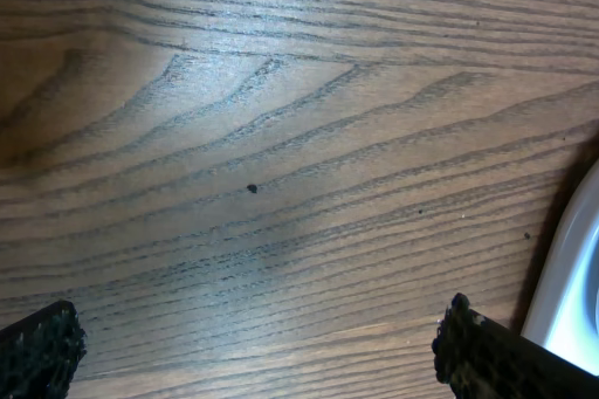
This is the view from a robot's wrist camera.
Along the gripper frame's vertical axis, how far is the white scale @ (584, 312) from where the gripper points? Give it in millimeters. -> Down by 75 mm.
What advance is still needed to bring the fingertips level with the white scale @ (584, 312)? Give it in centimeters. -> 8.0 cm.
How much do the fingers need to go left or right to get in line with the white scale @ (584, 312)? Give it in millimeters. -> Right by 169 mm.
